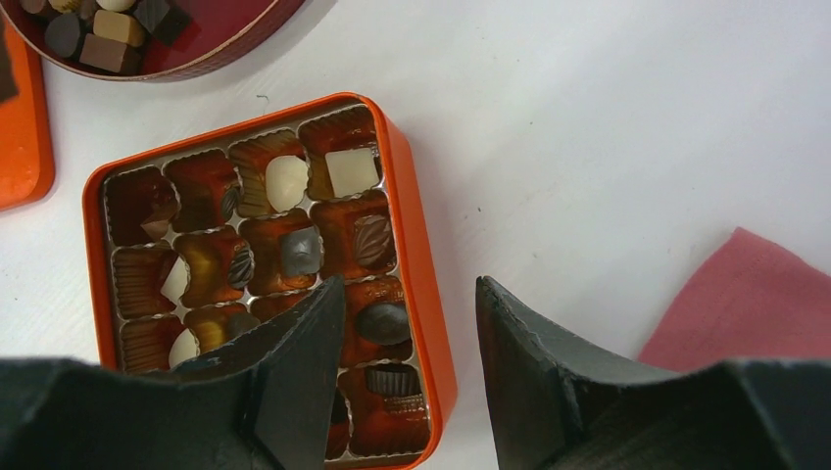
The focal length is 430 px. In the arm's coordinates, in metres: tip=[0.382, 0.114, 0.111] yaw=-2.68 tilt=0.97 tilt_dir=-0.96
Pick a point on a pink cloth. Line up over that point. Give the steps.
Pink cloth: pixel (752, 305)
Going straight down, the gripper lands at: (446, 277)
Offset right in the picture ≈ 0.154 m
Offset up in the picture ≈ -0.013 m
Picture right, in the arm's axes = (cos(yaw), sin(yaw)) = (cos(-2.68), sin(-2.68)) = (-0.895, -0.445)
Picture up, in the arm's axes = (-sin(yaw), cos(yaw)) = (0.445, -0.895)
Move = offset right × picture right + offset up × picture up = 0.154 × (-0.895, -0.445) + (-0.013) × (0.445, -0.895) = (-0.144, -0.057) m
New position = tip + move = (0.382, 0.114) + (-0.144, -0.057) = (0.238, 0.057) m
Length of the move = √((-0.144)² + (-0.057)²) = 0.155 m
Already lined up (within 0.02 m)? 0.155 ≥ 0.02, so no
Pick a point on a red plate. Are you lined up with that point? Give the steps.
Red plate: pixel (206, 39)
Going straight down, the gripper lands at: (446, 277)
Offset right in the picture ≈ -0.166 m
Offset up in the picture ≈ 0.162 m
Picture right, in the arm's axes = (cos(yaw), sin(yaw)) = (cos(-2.68), sin(-2.68)) = (-0.895, -0.445)
Picture up, in the arm's axes = (-sin(yaw), cos(yaw)) = (0.445, -0.895)
Move = offset right × picture right + offset up × picture up = -0.166 × (-0.895, -0.445) + 0.162 × (0.445, -0.895) = (0.221, -0.071) m
New position = tip + move = (0.382, 0.114) + (0.221, -0.071) = (0.603, 0.043) m
Length of the move = √(0.221² + (-0.071)²) = 0.232 m
Lined up (within 0.02 m)? 0.232 ≥ 0.02, so no
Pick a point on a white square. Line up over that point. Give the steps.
White square: pixel (353, 171)
Going straight down, the gripper lands at: (446, 277)
Offset right in the picture ≈ -0.049 m
Offset up in the picture ≈ 0.059 m
Picture right, in the arm's axes = (cos(yaw), sin(yaw)) = (cos(-2.68), sin(-2.68)) = (-0.895, -0.445)
Picture up, in the arm's axes = (-sin(yaw), cos(yaw)) = (0.445, -0.895)
Move = offset right × picture right + offset up × picture up = -0.049 × (-0.895, -0.445) + 0.059 × (0.445, -0.895) = (0.070, -0.031) m
New position = tip + move = (0.382, 0.114) + (0.070, -0.031) = (0.452, 0.083) m
Length of the move = √(0.070² + (-0.031)²) = 0.077 m
Already lined up (within 0.02 m)? 0.077 ≥ 0.02, so no
